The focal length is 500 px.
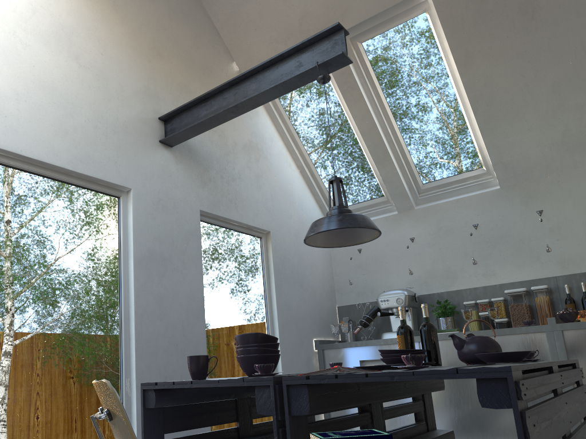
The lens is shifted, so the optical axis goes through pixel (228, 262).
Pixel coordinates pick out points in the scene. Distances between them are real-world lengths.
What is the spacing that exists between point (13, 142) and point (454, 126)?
3.78 meters

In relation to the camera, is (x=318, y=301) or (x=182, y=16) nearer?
(x=182, y=16)

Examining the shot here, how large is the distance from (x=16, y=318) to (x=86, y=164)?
3.59ft

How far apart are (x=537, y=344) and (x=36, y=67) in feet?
13.3

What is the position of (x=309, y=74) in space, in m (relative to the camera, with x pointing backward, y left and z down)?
(-3.07, -0.49, -1.15)

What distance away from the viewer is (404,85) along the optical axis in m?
4.56

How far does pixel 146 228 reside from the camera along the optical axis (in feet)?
11.8

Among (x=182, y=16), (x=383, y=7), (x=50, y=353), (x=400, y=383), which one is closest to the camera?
(x=400, y=383)

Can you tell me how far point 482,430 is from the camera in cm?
398

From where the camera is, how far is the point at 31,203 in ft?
9.92

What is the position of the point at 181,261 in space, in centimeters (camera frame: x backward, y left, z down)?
(-379, 38, 0)

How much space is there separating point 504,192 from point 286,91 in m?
2.58

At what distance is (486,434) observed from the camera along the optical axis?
3956 millimetres

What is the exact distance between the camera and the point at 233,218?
4397 mm

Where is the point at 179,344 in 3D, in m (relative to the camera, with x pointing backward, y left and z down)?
(-3.62, 0.38, 0.60)

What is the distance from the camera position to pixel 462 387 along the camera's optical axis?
4117 millimetres

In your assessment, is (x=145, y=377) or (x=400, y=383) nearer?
(x=400, y=383)

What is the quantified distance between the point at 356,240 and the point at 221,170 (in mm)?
1777

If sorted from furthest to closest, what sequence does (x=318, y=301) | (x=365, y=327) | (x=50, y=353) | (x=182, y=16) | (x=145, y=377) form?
(x=318, y=301) → (x=365, y=327) → (x=182, y=16) → (x=145, y=377) → (x=50, y=353)

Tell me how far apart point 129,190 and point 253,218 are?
56.1 inches

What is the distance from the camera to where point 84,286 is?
10.5 ft

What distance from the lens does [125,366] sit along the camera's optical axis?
329 cm

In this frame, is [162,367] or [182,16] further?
[182,16]
